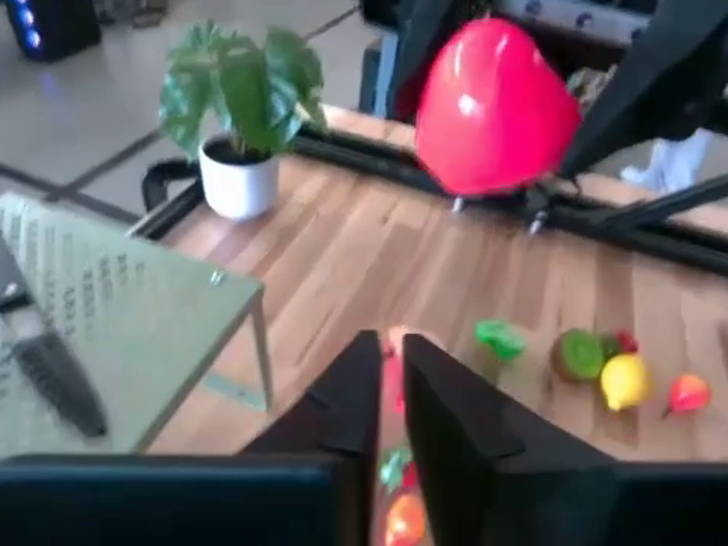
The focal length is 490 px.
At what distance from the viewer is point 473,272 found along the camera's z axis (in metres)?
0.602

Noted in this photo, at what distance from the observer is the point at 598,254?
0.657 metres

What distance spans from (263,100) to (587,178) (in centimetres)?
54.4

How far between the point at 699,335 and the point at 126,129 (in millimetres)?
2970

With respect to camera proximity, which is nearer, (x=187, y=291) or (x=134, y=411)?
(x=134, y=411)

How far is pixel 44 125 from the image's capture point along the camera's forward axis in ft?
8.964

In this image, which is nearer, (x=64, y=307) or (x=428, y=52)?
(x=428, y=52)

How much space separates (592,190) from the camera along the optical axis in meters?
0.755

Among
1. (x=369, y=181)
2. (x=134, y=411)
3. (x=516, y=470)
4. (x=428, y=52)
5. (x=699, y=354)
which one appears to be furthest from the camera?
(x=369, y=181)

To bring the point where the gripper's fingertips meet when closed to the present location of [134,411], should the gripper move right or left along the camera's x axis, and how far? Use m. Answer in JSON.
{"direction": "left", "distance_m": 0.125}

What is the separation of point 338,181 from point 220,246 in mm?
220

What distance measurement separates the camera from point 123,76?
130.92 inches

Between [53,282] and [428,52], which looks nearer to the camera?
[428,52]

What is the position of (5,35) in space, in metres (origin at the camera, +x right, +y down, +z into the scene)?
(-2.685, -1.777, 3.535)

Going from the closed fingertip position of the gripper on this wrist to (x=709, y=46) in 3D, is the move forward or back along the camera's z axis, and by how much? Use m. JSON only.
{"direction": "forward", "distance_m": 0.053}

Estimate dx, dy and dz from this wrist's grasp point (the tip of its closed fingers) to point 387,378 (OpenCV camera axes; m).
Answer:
(0.016, 0.080, 0.357)

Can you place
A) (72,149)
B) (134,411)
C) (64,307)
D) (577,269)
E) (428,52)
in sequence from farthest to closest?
(72,149)
(577,269)
(64,307)
(134,411)
(428,52)

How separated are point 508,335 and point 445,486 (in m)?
0.441

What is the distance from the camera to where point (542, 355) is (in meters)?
0.512

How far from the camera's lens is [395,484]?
38.5 cm

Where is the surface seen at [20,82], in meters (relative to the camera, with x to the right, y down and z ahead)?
(-2.252, -1.248, 3.100)

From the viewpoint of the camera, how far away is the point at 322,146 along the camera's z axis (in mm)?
771

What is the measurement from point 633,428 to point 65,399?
460 millimetres

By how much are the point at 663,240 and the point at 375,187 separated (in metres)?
0.393

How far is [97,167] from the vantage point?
8.066 feet

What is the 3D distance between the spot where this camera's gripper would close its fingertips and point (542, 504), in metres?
0.064

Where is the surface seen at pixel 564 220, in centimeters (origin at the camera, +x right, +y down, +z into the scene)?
(27.2, -7.1, 67.5)
